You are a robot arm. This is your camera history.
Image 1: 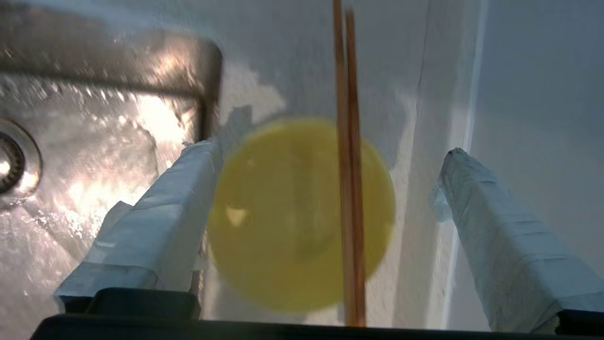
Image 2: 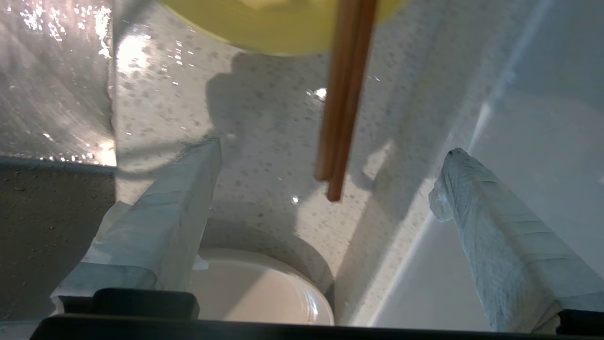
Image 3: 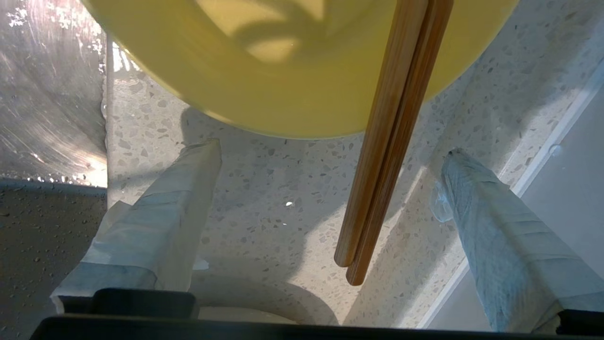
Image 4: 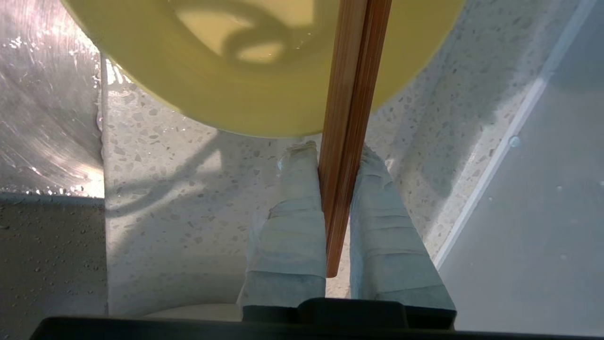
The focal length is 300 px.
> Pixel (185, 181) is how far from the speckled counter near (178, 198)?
My estimate is 1.1 cm.
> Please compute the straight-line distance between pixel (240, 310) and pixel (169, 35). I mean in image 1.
Around 21.4 cm, point to point.
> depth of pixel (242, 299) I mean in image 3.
Roughly 19.5 cm from the viewpoint.
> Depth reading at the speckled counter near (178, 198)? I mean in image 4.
Somewhere near 16.6 cm.
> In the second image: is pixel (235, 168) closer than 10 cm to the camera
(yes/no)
no
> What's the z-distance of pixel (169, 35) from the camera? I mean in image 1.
It's 22.0 cm away.
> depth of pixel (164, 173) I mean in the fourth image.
It's roughly 15.8 cm from the lens.
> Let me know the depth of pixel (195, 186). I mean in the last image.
The camera is 16.5 cm from pixel (195, 186).
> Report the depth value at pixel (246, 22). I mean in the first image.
The camera is 21.9 cm from pixel (246, 22).
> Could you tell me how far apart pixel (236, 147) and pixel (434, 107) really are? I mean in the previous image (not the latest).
approx 10.0 cm
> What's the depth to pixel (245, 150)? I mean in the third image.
Approximately 14.9 cm.
